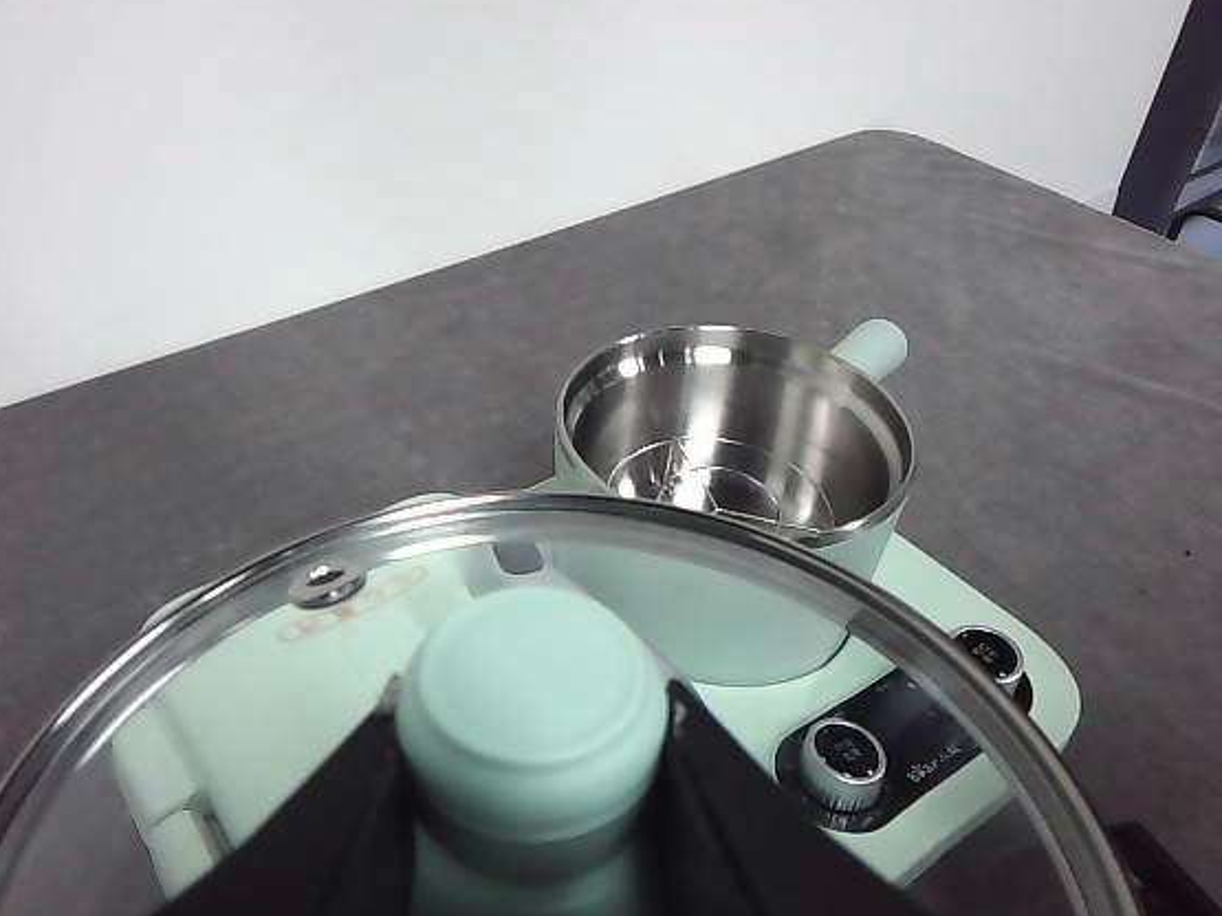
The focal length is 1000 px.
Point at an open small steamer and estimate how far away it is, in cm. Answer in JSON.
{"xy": [740, 448], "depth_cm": 51.3}
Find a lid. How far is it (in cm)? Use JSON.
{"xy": [252, 677], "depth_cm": 17.5}
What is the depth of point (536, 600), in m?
0.120
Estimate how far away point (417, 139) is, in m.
0.753
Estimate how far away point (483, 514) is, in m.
0.204
